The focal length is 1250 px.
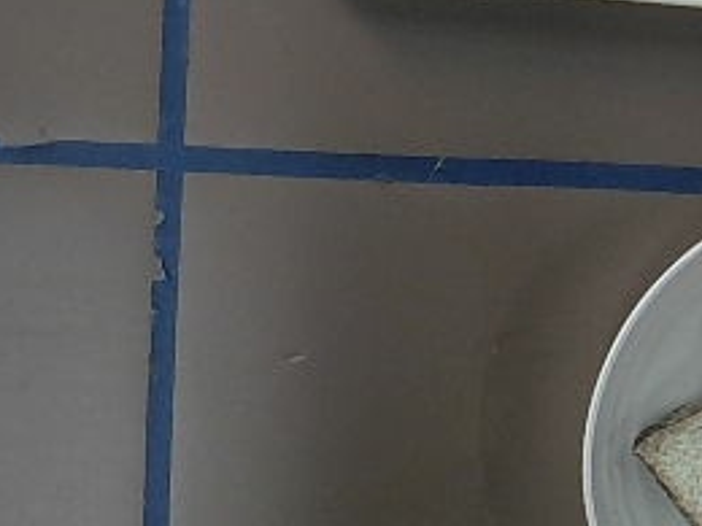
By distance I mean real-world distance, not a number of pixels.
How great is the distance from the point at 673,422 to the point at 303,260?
0.501 ft

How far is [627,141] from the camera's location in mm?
480

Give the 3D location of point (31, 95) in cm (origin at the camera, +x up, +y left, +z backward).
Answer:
(6.3, 12.1, -47.2)

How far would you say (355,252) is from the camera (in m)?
0.479

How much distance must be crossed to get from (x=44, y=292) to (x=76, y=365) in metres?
0.031

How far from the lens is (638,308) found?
452 millimetres

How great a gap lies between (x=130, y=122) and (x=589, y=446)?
8.23 inches

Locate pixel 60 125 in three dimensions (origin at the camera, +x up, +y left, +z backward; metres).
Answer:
(0.052, 0.110, -0.473)

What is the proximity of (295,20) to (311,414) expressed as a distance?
15.0 cm

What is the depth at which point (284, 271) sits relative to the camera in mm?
478

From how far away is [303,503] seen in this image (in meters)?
0.483

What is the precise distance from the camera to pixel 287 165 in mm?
477

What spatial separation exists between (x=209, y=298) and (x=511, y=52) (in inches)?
5.81

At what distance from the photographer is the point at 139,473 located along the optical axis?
480mm

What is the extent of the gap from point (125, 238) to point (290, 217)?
6.3 cm

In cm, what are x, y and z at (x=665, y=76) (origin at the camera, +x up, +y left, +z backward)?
(7.0, -11.9, -48.0)

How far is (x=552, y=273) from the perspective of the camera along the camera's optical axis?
1.580 ft

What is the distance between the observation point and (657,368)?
47.2cm
